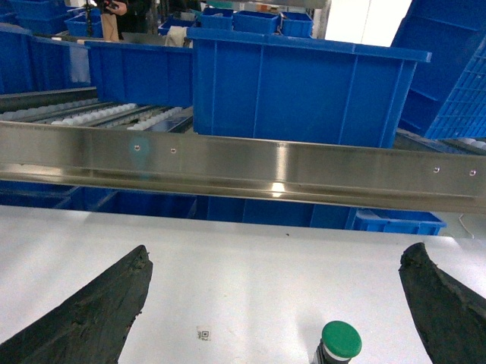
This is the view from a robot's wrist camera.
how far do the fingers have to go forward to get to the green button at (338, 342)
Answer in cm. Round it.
9 centimeters
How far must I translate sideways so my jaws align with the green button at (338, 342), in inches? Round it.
3 inches to the right
